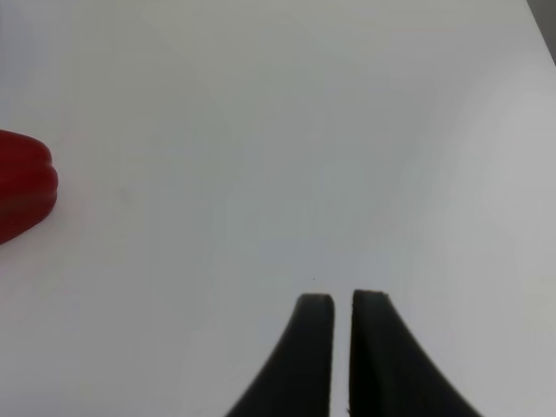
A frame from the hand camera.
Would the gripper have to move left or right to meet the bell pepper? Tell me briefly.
left
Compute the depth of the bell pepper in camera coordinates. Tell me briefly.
Around 43.4 centimeters.
